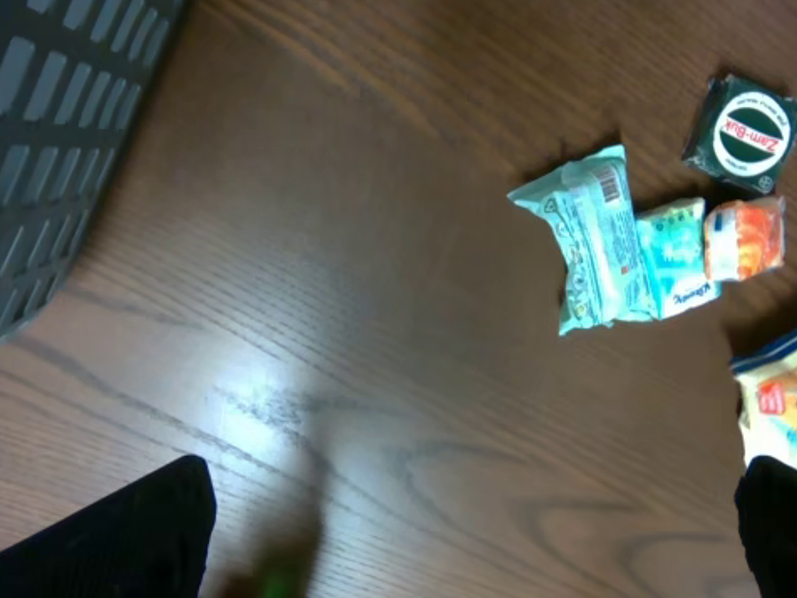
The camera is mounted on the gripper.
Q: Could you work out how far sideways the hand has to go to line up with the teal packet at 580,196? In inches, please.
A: Right by 2.8 inches
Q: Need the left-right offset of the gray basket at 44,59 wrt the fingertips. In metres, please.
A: Left by 0.158 metres
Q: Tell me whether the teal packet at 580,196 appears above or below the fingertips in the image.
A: Above
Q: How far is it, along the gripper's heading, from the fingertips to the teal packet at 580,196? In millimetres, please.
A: 270 millimetres
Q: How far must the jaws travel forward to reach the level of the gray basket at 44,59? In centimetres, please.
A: 14.7 centimetres
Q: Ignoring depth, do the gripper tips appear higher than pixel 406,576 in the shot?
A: Yes
